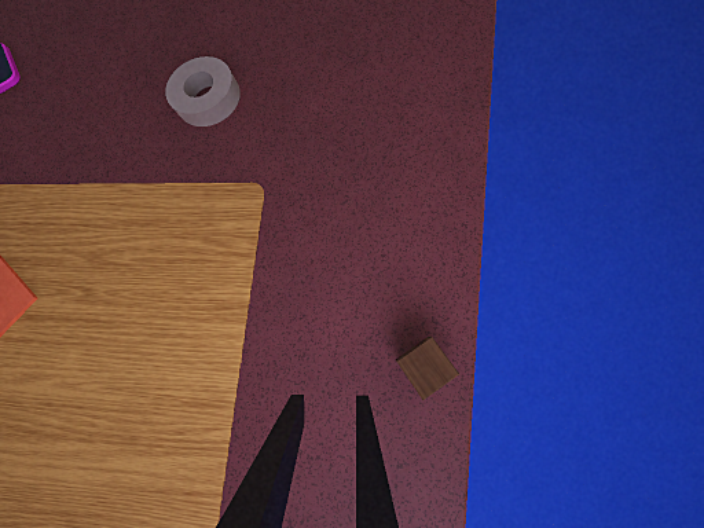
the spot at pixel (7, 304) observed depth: 29 cm
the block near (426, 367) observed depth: 21 cm
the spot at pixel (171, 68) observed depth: 35 cm
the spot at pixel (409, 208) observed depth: 28 cm
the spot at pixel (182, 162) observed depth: 32 cm
